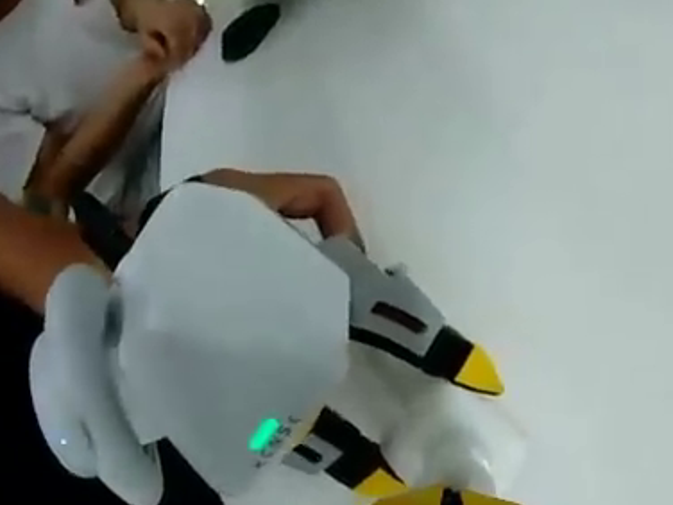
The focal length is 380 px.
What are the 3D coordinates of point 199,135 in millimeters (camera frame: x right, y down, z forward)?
(-173, -146, 432)

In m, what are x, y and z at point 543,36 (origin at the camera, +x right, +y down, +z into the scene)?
(0.210, -0.259, 0.335)

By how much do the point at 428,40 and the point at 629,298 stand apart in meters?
0.34

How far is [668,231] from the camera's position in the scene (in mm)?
250

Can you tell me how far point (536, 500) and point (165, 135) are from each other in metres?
0.58

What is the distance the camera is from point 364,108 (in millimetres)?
369

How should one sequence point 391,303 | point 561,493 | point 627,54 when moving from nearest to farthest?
point 391,303
point 561,493
point 627,54

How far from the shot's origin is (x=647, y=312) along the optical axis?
24.2cm

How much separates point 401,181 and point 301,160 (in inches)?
4.15

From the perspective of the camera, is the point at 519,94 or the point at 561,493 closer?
the point at 561,493

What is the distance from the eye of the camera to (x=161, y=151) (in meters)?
0.45

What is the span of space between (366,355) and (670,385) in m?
0.28

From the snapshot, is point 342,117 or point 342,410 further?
point 342,117

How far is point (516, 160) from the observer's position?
12.20 inches

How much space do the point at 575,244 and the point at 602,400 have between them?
0.452 feet

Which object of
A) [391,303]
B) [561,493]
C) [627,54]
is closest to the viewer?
[391,303]

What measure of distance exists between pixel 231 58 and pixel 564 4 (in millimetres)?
424

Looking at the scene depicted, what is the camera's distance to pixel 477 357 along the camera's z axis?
0.19m

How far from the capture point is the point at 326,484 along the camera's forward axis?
0.29 meters

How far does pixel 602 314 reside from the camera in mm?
255

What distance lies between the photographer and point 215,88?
1.470ft

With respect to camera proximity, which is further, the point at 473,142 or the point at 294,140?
the point at 294,140

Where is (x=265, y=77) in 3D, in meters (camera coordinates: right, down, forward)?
(-0.095, -0.212, 0.423)
